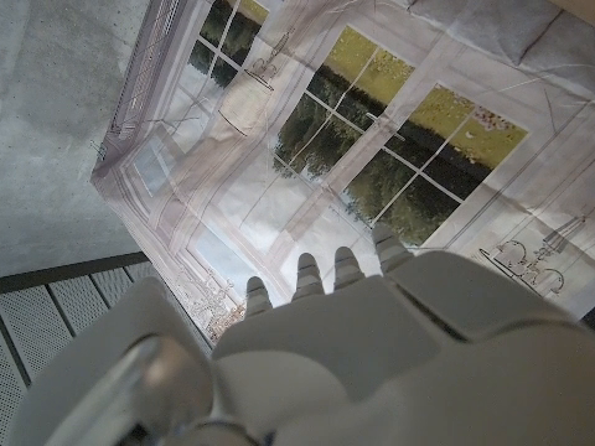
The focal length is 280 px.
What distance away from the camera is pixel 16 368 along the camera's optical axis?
84.8cm

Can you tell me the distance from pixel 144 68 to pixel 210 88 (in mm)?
254

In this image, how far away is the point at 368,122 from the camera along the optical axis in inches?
20.49

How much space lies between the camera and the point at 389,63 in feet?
1.699

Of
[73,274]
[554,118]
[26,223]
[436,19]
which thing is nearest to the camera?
[554,118]

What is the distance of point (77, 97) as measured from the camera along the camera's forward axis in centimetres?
80.9

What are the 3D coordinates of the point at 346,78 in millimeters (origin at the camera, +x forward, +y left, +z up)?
(543, -88, 250)

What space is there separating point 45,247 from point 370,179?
4.505 ft

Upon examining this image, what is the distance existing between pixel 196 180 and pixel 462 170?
522mm

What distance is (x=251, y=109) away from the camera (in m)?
0.617

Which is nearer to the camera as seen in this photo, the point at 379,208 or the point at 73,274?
the point at 379,208

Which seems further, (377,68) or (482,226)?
(377,68)

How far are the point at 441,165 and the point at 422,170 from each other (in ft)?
0.091

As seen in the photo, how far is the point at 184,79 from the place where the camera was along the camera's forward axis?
2.368ft

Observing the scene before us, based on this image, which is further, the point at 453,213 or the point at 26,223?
the point at 26,223

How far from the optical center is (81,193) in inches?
41.19

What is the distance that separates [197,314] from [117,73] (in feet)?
2.564

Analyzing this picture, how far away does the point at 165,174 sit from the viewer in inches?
27.07

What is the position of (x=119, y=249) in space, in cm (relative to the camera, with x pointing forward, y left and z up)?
(148.1, 103.8, -14.2)

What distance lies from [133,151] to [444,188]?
799mm

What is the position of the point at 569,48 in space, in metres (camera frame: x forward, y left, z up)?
(0.438, -0.370, 0.220)

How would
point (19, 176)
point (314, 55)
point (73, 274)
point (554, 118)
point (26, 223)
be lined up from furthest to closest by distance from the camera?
point (73, 274)
point (26, 223)
point (19, 176)
point (314, 55)
point (554, 118)

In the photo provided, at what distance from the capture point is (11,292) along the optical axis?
98.4cm
